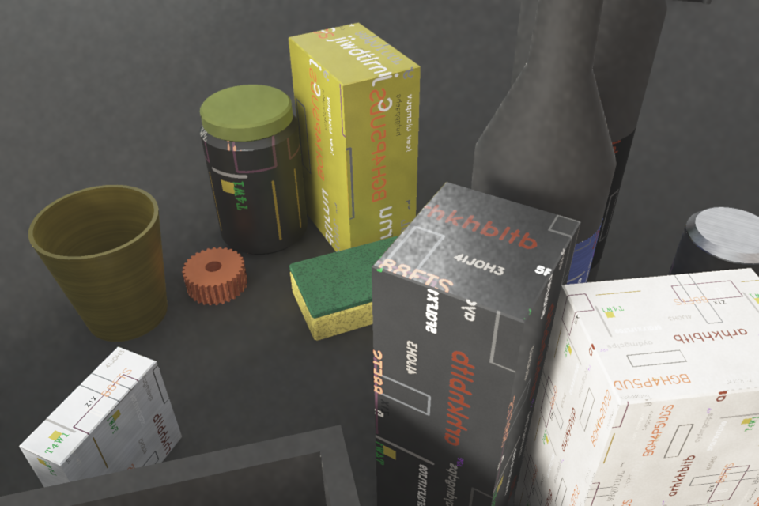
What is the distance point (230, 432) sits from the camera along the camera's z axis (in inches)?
17.65

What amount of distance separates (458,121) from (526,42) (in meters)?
0.36

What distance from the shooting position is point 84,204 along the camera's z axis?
0.51m

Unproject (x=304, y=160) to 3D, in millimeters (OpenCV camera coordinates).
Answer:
(-66, -82, 590)

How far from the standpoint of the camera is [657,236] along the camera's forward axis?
23.88 inches

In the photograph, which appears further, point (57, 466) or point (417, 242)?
point (57, 466)

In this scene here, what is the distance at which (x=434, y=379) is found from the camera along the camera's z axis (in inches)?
11.90

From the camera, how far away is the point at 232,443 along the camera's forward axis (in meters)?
0.44

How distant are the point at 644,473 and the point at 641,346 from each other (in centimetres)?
5.6

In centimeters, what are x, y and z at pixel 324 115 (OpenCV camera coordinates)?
(-4.2, -10.5, 51.2)

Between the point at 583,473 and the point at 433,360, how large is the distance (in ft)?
0.26

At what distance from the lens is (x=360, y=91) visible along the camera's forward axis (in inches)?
18.55

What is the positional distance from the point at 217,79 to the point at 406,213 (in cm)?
43.0

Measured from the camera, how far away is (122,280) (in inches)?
18.47

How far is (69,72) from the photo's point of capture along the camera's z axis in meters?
0.89

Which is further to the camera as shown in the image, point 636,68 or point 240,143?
point 240,143

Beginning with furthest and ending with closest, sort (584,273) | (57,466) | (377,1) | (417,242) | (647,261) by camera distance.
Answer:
(377,1) → (647,261) → (584,273) → (57,466) → (417,242)
